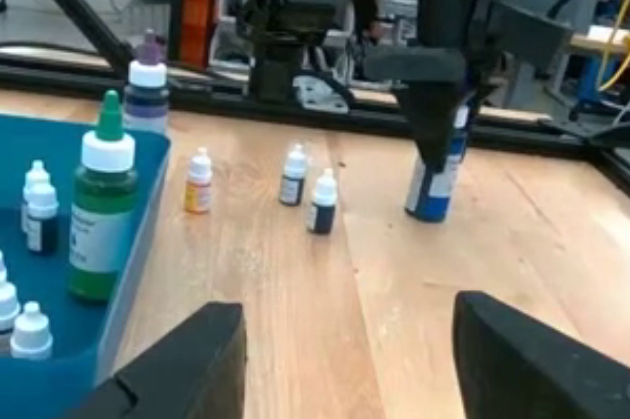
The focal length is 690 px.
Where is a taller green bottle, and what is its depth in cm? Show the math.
Position in the image: (106, 175)
Edge pixels: (98, 300), (109, 92)
Size in pixels = sqrt((109 - 98)^2 + (300 - 92)^2) = 208 px
Actual size: about 11.2 cm
Depth = focal length * actual size / size in pixels = 690 * 11.2 / 208 = 37.2 cm
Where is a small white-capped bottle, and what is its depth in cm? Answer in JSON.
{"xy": [32, 337], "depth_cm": 28.5}
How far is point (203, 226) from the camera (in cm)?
49.0
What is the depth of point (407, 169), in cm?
65.8
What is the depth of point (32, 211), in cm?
40.5
